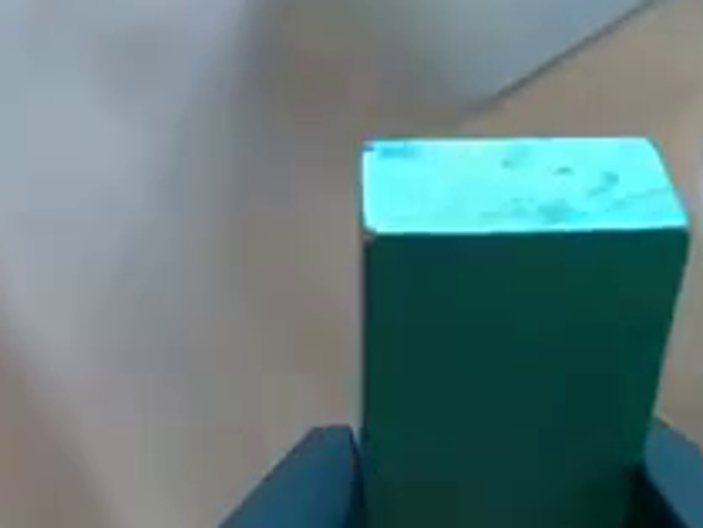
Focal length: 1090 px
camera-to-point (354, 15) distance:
35.6 centimeters
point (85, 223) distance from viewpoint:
33.2 centimeters
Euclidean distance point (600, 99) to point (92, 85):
16.6 centimeters
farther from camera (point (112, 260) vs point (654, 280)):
point (112, 260)
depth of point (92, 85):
36.5 centimeters
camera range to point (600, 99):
31.5 centimeters
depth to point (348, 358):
28.5 centimeters
